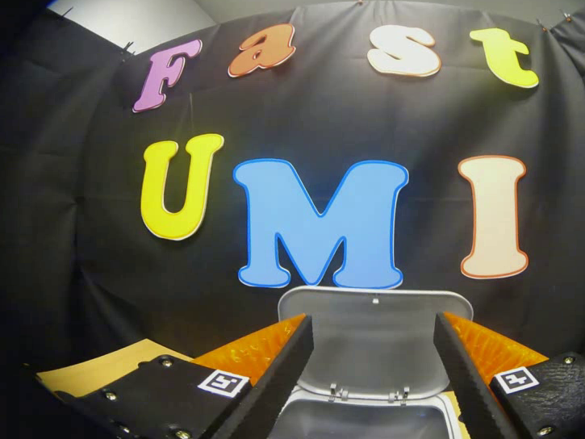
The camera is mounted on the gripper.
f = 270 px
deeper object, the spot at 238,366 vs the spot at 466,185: spot at 466,185
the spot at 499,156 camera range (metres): 0.380
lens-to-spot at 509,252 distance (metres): 0.372
